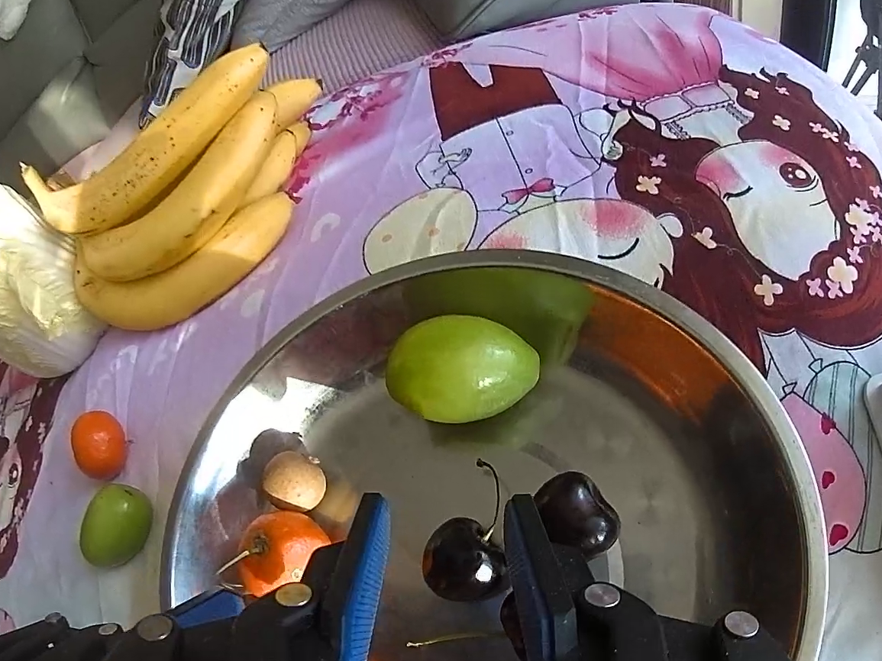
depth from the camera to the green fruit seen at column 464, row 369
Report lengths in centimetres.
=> 15.7 cm
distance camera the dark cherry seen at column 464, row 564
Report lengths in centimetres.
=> 13.9 cm
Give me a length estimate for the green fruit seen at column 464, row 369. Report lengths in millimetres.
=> 55 mm
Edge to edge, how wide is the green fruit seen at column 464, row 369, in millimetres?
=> 38 mm
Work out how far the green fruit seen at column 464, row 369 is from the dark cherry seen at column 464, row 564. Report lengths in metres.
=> 0.064 m
